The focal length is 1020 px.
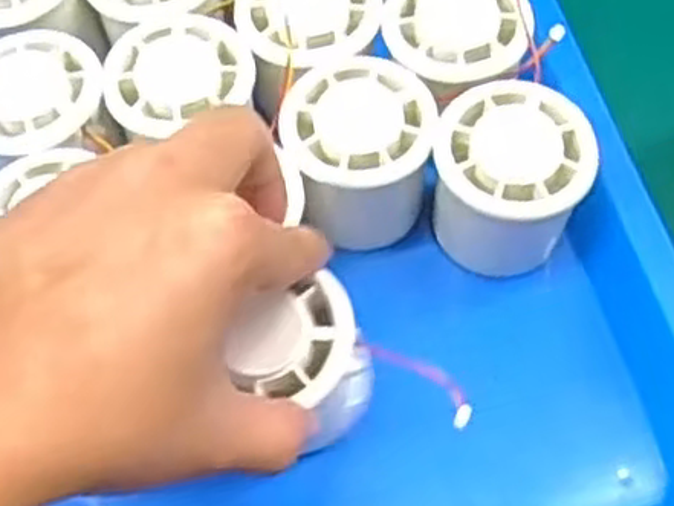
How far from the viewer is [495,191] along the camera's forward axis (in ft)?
1.17

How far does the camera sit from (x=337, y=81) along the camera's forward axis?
1.254ft

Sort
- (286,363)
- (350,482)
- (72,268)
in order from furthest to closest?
(350,482) → (286,363) → (72,268)

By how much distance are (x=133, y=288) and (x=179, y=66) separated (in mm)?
173

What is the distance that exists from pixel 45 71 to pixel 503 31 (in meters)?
0.18

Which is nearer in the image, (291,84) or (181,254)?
(181,254)

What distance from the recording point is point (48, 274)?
0.23 metres

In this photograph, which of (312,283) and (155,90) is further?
(155,90)

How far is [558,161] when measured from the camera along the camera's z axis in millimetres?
359

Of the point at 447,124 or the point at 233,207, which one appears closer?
the point at 233,207

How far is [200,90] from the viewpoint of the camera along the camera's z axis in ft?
1.26

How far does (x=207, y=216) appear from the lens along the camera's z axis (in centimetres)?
25.3

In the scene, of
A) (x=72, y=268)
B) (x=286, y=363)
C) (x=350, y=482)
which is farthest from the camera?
(x=350, y=482)

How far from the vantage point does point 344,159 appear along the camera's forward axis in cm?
36.5

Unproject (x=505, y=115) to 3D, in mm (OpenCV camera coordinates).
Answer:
(61, -50, 367)

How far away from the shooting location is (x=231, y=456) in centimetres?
26.9

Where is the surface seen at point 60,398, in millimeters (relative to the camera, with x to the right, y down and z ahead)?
(-60, 31, 220)

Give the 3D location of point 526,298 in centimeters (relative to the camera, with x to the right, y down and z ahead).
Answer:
(7.2, 1.7, 38.5)

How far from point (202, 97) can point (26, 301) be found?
0.560 ft

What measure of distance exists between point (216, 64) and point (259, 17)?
0.092 ft

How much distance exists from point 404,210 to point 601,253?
7.7 cm

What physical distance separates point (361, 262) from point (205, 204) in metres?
0.16

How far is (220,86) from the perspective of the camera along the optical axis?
1.265 feet
